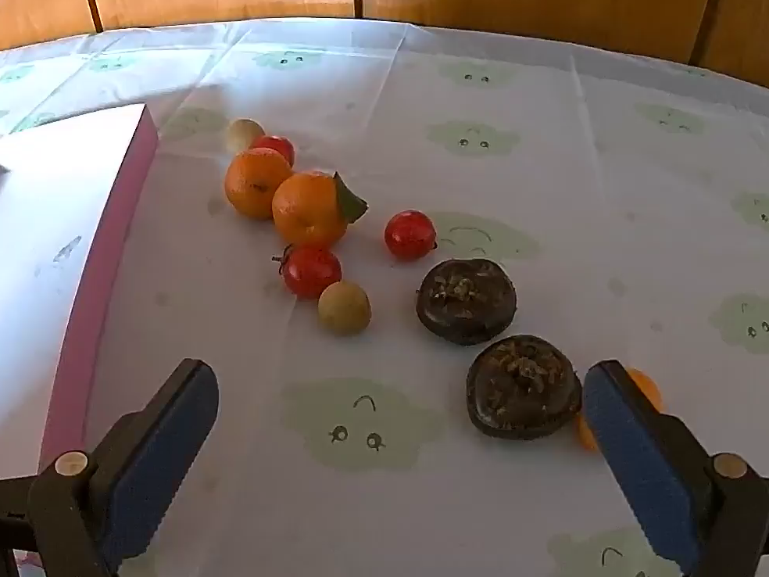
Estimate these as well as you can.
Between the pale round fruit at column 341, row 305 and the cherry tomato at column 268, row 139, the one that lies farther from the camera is the cherry tomato.
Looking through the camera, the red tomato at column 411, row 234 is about 24cm away.
